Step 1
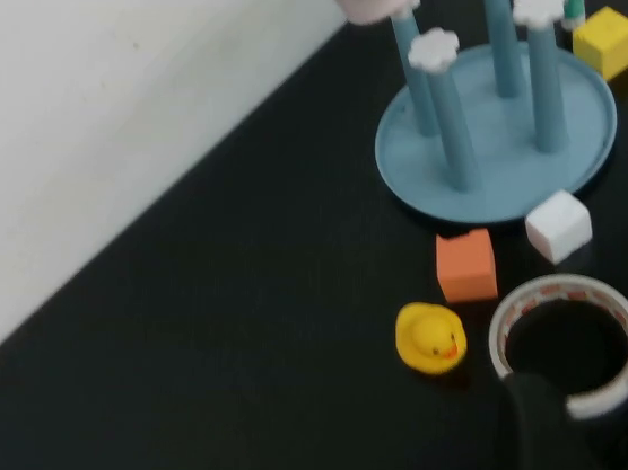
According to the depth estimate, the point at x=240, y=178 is 64 centimetres from the camera.
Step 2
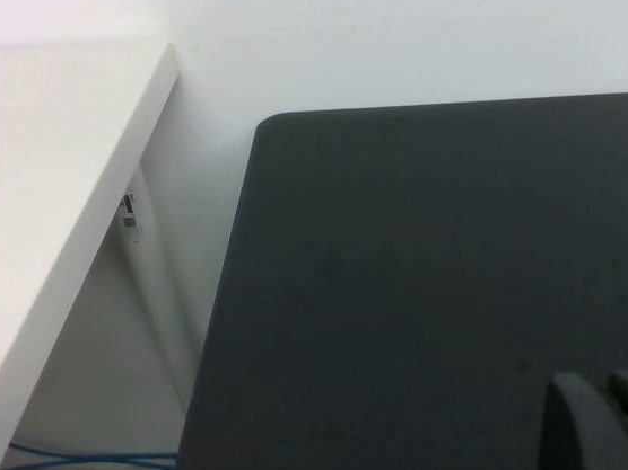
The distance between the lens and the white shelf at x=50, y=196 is 47 centimetres.
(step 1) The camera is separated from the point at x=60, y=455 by 53 centimetres.
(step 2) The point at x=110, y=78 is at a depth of 60 centimetres.
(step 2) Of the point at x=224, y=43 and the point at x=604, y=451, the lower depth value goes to the point at x=604, y=451.
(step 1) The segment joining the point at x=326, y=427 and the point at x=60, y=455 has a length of 21 centimetres.
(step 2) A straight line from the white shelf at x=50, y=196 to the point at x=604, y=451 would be 44 centimetres long.
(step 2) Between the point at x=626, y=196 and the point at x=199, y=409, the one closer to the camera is the point at x=199, y=409.
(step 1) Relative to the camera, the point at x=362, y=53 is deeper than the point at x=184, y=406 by 18 centimetres.
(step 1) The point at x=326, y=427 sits 47 centimetres from the camera.
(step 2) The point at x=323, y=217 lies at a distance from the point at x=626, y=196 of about 23 centimetres.
